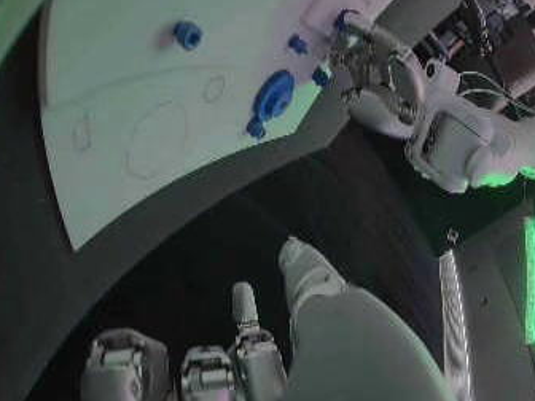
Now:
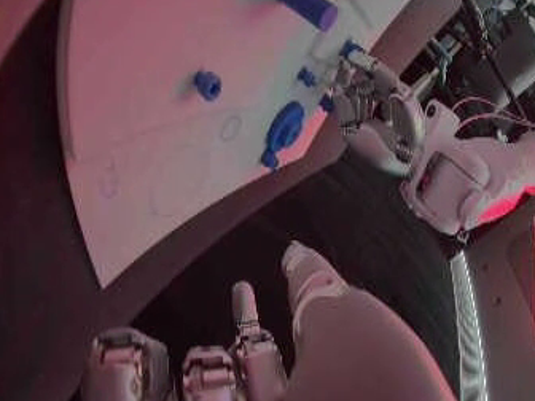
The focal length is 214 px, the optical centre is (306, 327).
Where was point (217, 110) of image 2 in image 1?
[199, 65]
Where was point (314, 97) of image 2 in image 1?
[306, 66]
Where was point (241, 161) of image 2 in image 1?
[225, 127]
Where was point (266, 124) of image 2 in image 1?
[253, 91]
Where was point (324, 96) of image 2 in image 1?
[316, 68]
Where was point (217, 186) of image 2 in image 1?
[199, 152]
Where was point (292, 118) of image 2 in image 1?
[281, 87]
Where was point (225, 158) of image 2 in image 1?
[208, 121]
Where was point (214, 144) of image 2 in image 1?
[196, 104]
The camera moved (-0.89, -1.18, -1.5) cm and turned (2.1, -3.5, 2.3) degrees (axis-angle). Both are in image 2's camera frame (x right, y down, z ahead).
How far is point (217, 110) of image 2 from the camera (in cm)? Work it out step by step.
Match in image 1: (199, 65)
Lens distortion: too large to triangulate
Depth ≈ 13.1 cm
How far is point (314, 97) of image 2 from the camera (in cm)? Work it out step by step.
Match in image 1: (306, 66)
Lens distortion: too large to triangulate
Depth ≈ 23.7 cm
